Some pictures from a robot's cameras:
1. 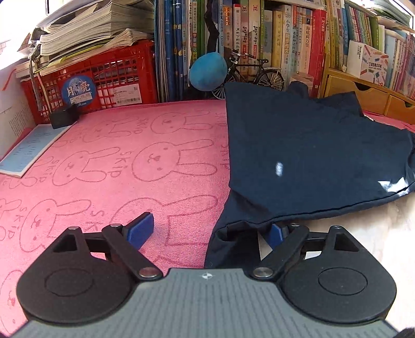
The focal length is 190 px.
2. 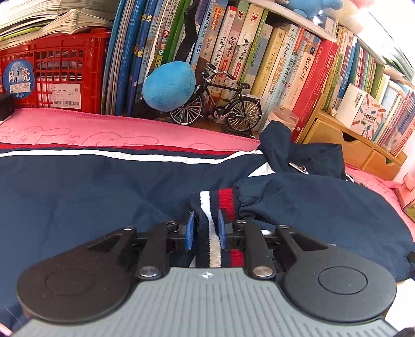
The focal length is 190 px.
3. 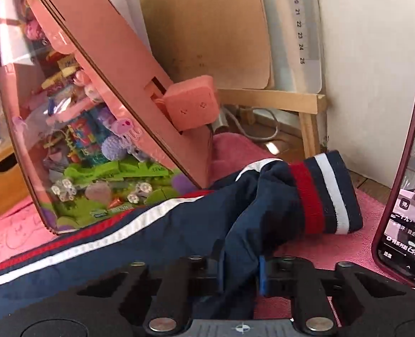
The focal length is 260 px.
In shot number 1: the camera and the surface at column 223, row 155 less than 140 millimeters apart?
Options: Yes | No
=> No
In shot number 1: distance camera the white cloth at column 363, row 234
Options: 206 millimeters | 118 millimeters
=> 118 millimeters
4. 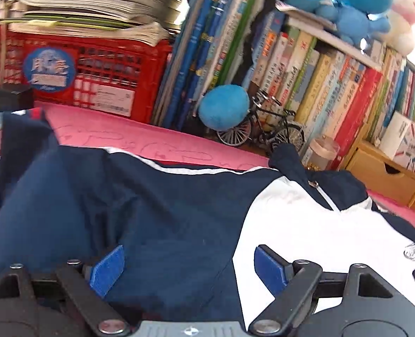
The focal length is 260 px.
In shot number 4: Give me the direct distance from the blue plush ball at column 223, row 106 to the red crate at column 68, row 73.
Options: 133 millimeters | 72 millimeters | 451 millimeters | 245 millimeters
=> 245 millimeters
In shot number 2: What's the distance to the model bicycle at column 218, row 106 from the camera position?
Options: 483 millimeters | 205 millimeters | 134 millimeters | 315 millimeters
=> 315 millimeters
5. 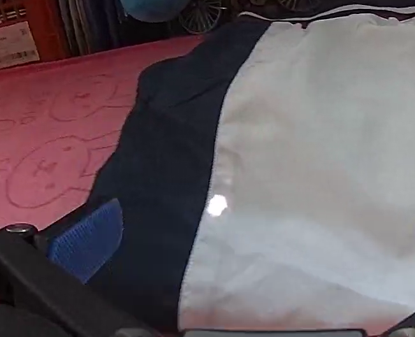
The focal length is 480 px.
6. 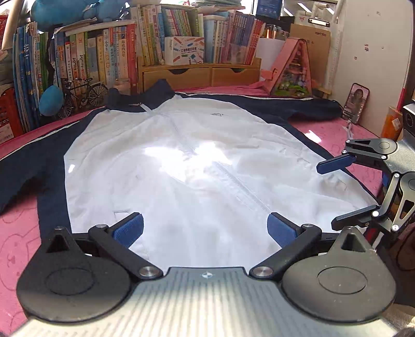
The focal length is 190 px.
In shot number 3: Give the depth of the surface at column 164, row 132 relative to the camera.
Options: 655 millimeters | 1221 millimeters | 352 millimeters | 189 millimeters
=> 189 millimeters
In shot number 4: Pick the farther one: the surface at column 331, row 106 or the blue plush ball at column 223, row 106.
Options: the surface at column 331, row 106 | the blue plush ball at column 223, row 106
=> the surface at column 331, row 106
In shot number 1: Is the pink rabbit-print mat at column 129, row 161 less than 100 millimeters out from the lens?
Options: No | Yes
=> No
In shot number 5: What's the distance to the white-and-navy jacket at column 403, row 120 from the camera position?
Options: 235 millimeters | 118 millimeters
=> 235 millimeters
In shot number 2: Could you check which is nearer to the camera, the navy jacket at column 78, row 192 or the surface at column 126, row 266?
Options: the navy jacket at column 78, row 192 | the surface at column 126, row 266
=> the surface at column 126, row 266
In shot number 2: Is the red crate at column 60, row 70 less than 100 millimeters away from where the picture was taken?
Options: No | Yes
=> No
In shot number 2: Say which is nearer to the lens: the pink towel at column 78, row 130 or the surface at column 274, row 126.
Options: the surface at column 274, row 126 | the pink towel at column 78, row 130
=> the pink towel at column 78, row 130
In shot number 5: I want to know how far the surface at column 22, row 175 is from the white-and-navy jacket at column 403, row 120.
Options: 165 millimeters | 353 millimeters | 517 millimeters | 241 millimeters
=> 241 millimeters
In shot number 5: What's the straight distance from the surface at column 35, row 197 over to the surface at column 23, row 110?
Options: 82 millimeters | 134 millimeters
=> 134 millimeters
